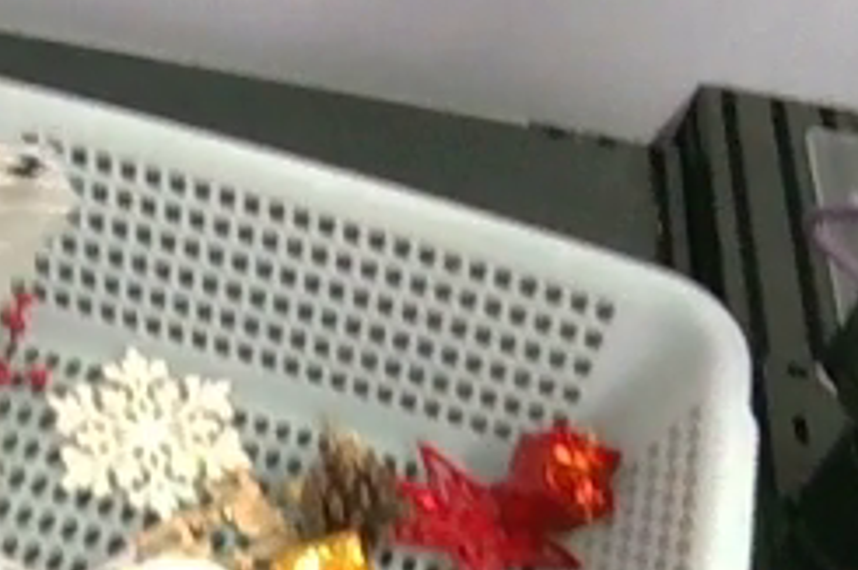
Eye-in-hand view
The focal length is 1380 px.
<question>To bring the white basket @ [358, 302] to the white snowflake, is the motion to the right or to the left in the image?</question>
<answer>Left</answer>
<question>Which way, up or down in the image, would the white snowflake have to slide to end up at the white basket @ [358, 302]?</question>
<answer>Up</answer>
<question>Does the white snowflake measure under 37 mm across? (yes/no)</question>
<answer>No</answer>
